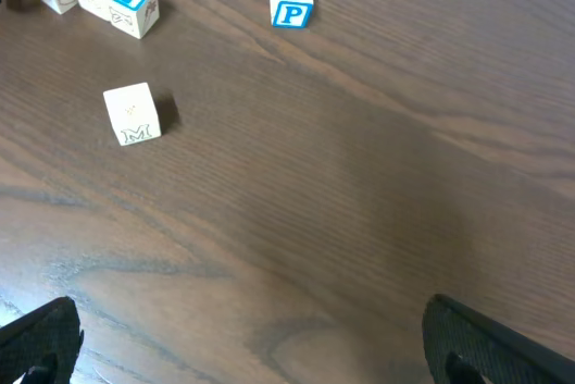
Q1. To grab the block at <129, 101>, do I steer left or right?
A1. left

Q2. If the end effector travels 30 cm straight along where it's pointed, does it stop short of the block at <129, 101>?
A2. no

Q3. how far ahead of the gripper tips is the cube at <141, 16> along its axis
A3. approximately 23.0 cm

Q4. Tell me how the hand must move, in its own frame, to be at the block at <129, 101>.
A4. left by 8.0 cm; up by 2.9 cm; forward by 17.1 cm

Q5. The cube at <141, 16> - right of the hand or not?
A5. no

